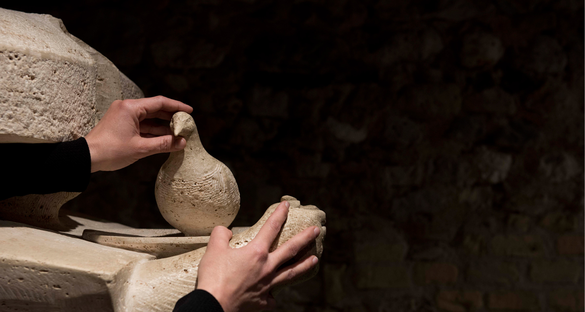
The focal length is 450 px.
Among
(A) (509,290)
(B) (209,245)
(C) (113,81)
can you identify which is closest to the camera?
(B) (209,245)

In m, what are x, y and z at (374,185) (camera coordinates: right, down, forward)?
(0.41, 0.15, 2.24)

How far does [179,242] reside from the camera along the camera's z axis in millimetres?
938

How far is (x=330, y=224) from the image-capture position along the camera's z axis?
7.37ft

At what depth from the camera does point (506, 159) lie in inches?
87.2

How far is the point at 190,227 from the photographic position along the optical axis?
102 cm

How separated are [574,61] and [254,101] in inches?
62.3

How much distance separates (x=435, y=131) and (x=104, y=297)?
1.85 m

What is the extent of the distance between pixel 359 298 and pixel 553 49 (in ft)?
5.10

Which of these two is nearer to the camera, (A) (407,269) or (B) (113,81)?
(B) (113,81)

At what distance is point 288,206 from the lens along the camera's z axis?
0.92 metres

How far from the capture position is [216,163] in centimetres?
98

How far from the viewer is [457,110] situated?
7.32 ft

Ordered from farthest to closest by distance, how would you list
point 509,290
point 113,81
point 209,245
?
point 509,290
point 113,81
point 209,245

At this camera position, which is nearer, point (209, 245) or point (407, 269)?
point (209, 245)

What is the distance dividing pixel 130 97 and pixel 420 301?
5.58 feet

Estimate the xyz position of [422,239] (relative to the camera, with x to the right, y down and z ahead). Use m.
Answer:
(0.66, 0.42, 2.24)

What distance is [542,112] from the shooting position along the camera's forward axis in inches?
87.0

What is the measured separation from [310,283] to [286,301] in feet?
0.47

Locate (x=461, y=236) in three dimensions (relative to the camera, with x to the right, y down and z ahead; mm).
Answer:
(844, 400, 2227)

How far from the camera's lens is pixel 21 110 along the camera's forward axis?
0.83 metres

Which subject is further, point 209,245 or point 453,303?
point 453,303

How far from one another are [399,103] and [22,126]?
69.3 inches
